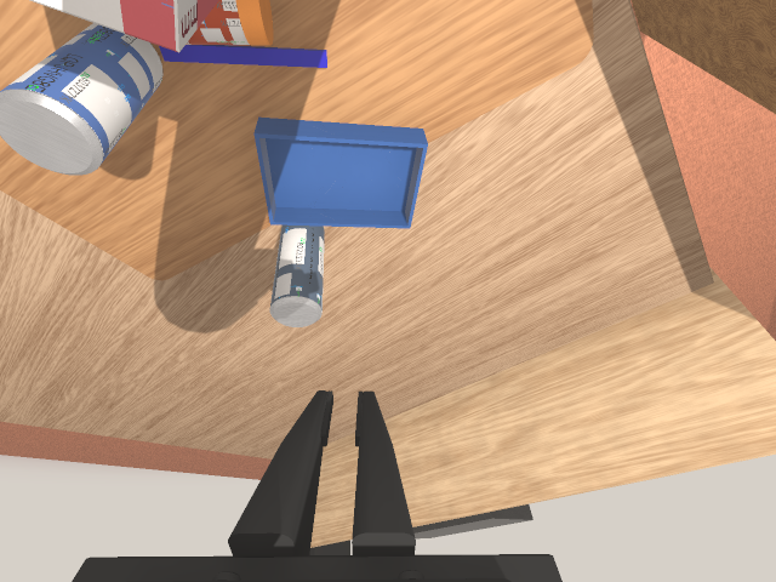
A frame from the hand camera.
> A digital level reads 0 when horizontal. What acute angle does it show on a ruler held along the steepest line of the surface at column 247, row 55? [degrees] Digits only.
0
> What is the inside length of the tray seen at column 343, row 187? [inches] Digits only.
6.1
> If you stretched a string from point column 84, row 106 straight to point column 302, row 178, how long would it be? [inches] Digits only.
7.9
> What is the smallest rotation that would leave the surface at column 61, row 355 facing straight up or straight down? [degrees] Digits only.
0
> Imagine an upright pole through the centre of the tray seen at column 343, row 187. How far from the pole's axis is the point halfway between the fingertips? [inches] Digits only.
4.4
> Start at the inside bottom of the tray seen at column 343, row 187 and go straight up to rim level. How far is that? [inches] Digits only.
1.1
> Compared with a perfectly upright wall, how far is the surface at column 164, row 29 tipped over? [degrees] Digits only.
90
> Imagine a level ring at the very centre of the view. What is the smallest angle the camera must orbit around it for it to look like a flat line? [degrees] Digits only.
39
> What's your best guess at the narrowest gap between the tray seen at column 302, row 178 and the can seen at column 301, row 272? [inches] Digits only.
0.2
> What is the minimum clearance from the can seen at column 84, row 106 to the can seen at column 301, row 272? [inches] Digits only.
6.7
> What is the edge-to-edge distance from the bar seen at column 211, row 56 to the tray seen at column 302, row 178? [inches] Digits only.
1.8
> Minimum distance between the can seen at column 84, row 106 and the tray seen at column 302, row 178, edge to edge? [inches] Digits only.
3.1
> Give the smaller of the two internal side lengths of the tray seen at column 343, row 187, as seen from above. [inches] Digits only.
3.9
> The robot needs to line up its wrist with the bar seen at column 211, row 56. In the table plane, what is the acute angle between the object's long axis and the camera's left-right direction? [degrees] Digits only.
4
